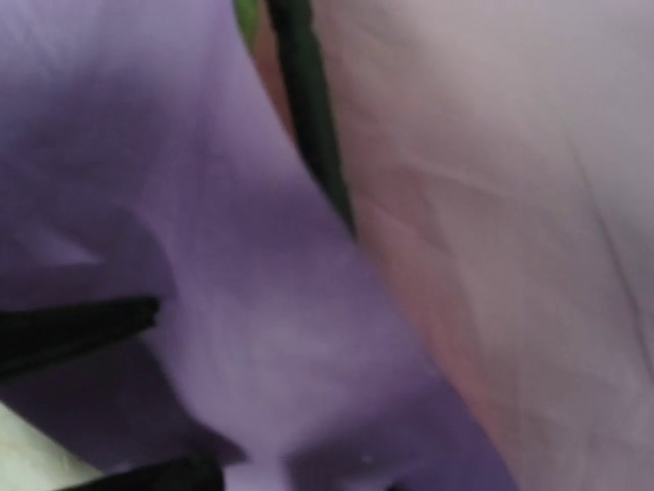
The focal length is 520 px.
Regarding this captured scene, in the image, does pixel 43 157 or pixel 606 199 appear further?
pixel 43 157

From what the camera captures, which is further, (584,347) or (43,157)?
(43,157)

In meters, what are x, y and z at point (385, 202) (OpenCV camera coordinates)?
(0.012, -0.008, 0.095)

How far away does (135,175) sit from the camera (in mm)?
99

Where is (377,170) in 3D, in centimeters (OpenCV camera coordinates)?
(1.0, -1.4, 9.5)

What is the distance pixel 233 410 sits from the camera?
0.098 metres

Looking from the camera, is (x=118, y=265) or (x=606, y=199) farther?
(x=118, y=265)

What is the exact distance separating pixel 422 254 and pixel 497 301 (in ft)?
0.051

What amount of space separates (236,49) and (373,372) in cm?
6.0

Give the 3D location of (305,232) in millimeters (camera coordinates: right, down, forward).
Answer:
(-3, -2, 88)

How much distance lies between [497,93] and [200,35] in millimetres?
53

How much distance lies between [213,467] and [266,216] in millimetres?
53

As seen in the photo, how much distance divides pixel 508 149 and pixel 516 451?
0.053 meters

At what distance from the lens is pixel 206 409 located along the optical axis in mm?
101

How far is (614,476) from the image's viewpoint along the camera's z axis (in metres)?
0.079

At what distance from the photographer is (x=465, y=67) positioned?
0.088 m

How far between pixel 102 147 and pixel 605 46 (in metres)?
0.096

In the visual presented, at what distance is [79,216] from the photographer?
104mm

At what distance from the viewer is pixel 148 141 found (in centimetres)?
9.7

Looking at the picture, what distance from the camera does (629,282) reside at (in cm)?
7.8

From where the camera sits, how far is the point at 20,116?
104 mm
